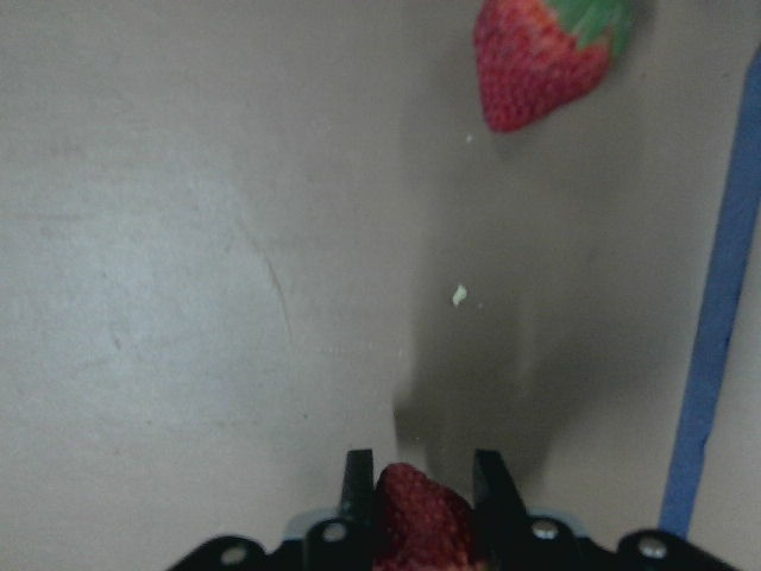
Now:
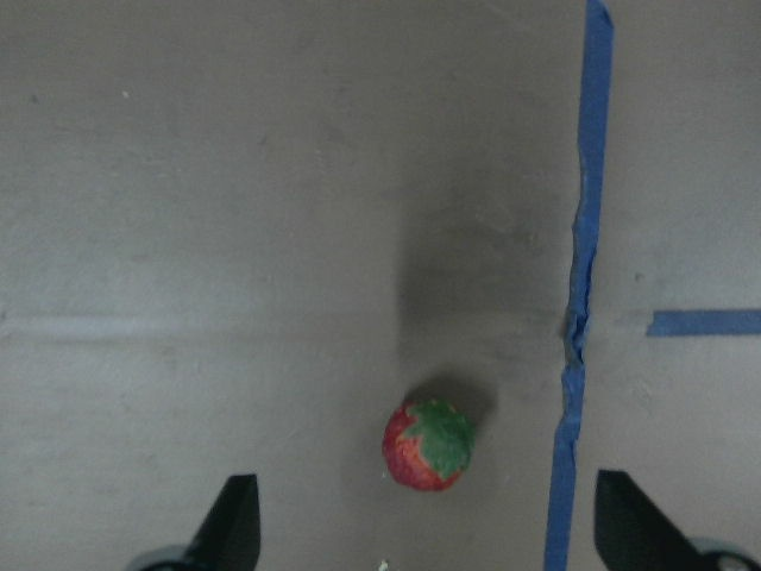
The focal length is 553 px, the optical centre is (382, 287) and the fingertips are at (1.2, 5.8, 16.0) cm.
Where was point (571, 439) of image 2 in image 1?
out of view
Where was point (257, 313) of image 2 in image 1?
out of view
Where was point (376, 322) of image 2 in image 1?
out of view
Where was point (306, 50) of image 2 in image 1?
out of view
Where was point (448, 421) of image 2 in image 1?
out of view
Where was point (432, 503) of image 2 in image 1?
[538, 190]
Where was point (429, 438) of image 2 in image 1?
out of view
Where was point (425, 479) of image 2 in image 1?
[547, 50]
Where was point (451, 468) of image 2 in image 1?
[595, 26]
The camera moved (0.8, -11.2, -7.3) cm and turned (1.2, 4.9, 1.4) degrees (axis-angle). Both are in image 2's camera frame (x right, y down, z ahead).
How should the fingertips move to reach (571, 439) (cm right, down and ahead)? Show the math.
In image 1: out of view, so can't triangulate
Depth by eye: about 21.9 cm
Right of the camera = (x - centre x) * depth / focal length = (571 - 382) * 21.9 / 553 = 7.5 cm
Down from the camera = (y - centre y) * depth / focal length = (439 - 287) * 21.9 / 553 = 6.0 cm
From the fingertips = (right, down, depth) - fingertips = (7.5, 6.0, 21.9) - (1.2, 5.8, 16.0) = (6.3, 0.2, 5.9) cm
Would the fingertips close on that exact spot? no
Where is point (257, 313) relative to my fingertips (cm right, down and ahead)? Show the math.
In image 1: out of view, so can't triangulate
Depth by eye: about 20.2 cm
Right of the camera = (x - centre x) * depth / focal length = (257 - 382) * 20.2 / 553 = -4.6 cm
Down from the camera = (y - centre y) * depth / focal length = (313 - 287) * 20.2 / 553 = 0.9 cm
From the fingertips = (right, down, depth) - fingertips = (-4.6, 0.9, 20.2) - (1.2, 5.8, 16.0) = (-5.8, -4.9, 4.2) cm
Would the fingertips close on that exact spot? no
